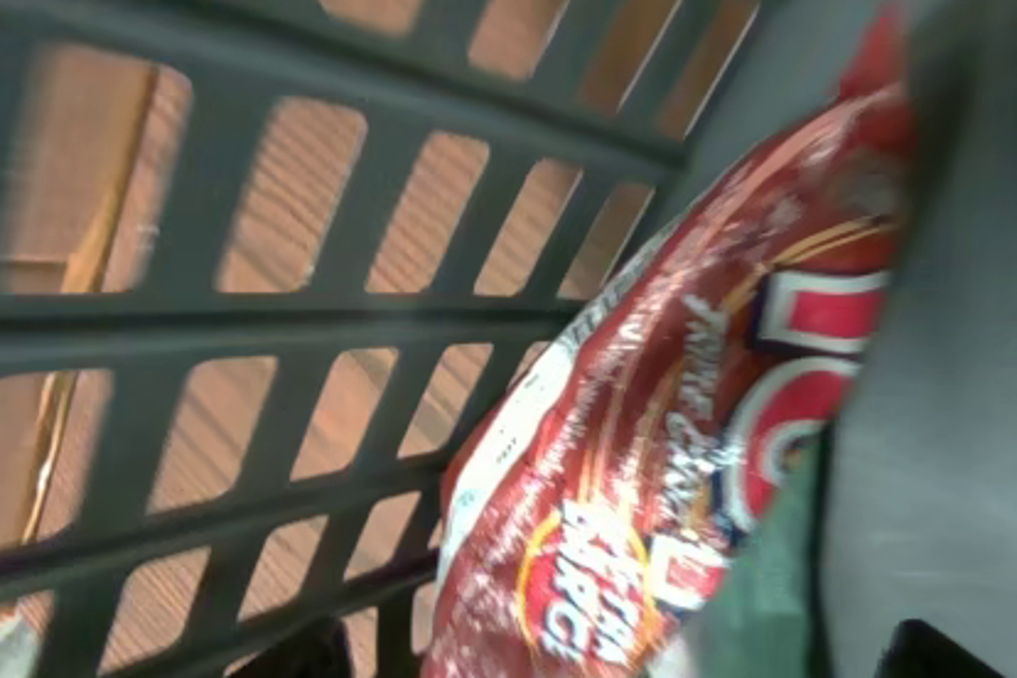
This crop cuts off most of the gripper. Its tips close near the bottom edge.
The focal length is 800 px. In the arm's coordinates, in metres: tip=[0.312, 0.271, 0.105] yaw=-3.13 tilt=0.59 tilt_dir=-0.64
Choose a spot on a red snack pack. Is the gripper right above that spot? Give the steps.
Red snack pack: at (617, 470)
Going straight down, the gripper lands at: (719, 565)
Error right in the image ≈ -0.017 m
Error up in the image ≈ 0.015 m
Image right, in the arm's axes = (cos(yaw), sin(yaw)) = (cos(-3.13), sin(-3.13)) = (-1.000, -0.012)
Image up, in the arm's axes = (-sin(yaw), cos(yaw)) = (0.012, -1.000)
Move = error right * image right + error up * image up = -0.017 * (-1.000, -0.012) + 0.015 * (0.012, -1.000) = (0.017, -0.015) m
Target = tip + move = (0.312, 0.271) + (0.017, -0.015) = (0.329, 0.256) m
Length of the move = sqrt(0.017^2 + (-0.015)^2) = 0.023 m
Lined up (within 0.02 m)? 0.023 >= 0.02, so no
